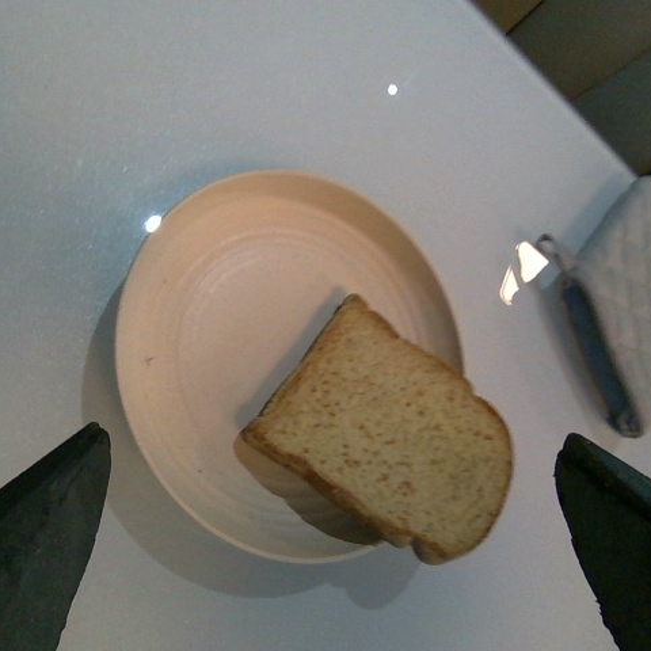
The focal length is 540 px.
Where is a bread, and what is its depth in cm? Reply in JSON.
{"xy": [389, 434], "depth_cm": 30.4}
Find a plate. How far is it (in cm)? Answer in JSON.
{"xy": [214, 300], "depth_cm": 31.9}
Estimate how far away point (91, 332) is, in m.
0.287
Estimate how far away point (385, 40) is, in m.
0.457
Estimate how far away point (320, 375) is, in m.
0.309
